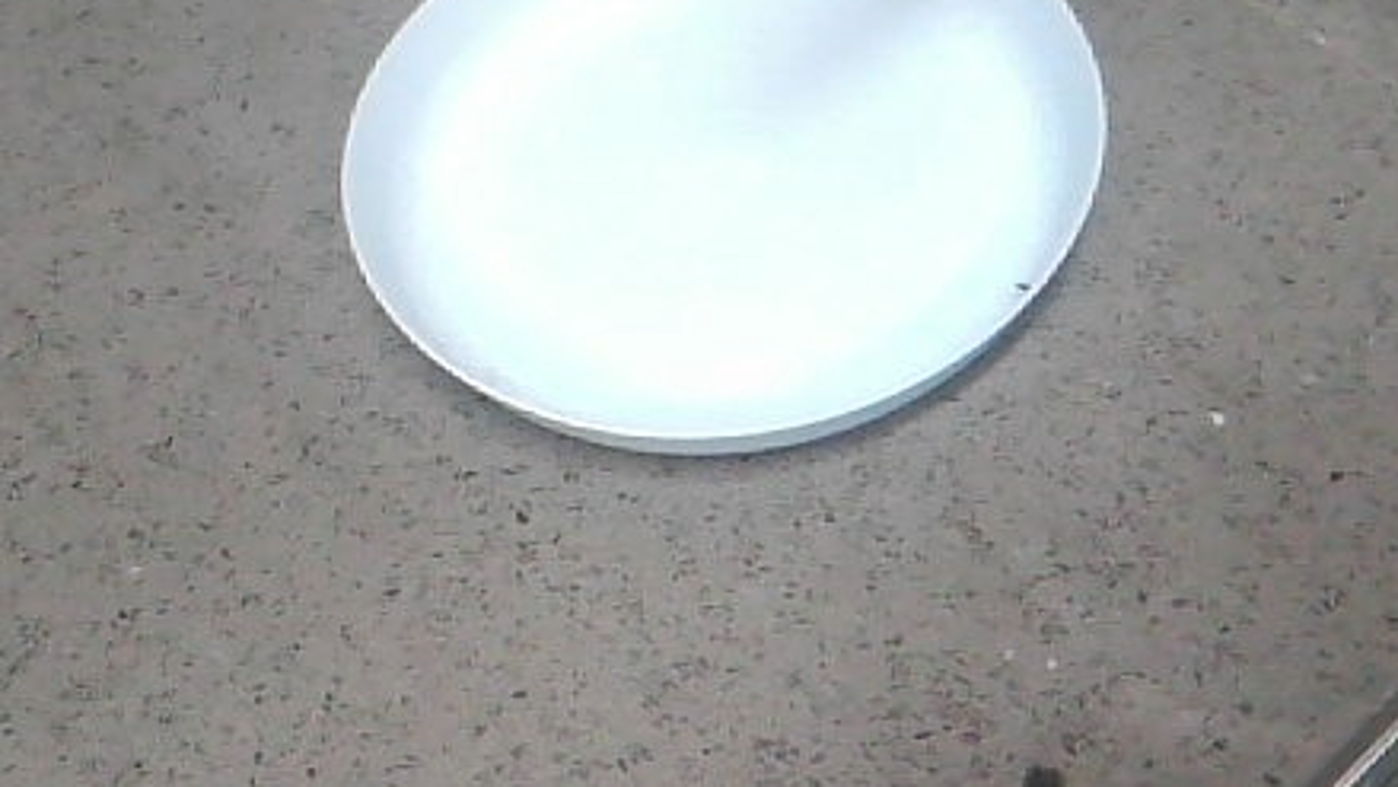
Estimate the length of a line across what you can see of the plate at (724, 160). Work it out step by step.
Actual span ≈ 18.1 cm
Edges: (345, 164), (1100, 164)
Span in the image = 1100 - 345 = 755 px
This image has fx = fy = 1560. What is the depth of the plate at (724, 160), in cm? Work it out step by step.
Depth = focal length * actual span / span in the image = 1560 * 18.1 / 755 = 37.4 cm
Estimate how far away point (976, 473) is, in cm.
34.1
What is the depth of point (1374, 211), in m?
0.365
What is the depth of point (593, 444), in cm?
35.6
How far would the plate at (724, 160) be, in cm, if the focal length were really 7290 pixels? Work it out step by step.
Depth = focal length * actual span / span in the image = 7290 * 18.1 / 755 = 174.8 cm
